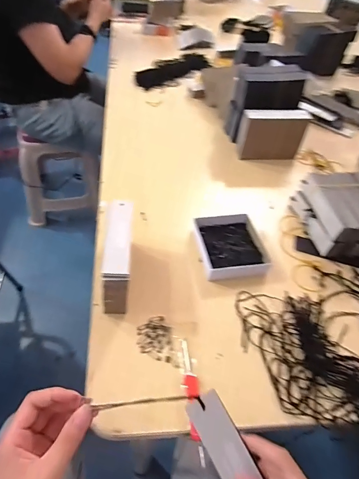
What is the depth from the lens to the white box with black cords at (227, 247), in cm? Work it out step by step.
Edge pixels: (200, 252), (261, 243)
Real size parallel to the image plane ≈ 10.0 cm
Apparent size = sqrt((261 - 200)^2 + (252 - 243)^2) = 62 px
Focal length ≈ 320 px
Depth = focal length * real size / apparent size = 320 * 10.0 / 62 = 51.6 cm
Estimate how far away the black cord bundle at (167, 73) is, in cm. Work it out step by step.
Edge pixels: (135, 84), (204, 55)
Real size parallel to the image plane ≈ 22.7 cm
Apparent size = sqrt((204 - 135)^2 + (84 - 55)^2) = 75 px
Depth = focal length * real size / apparent size = 320 * 22.7 / 75 = 96.9 cm
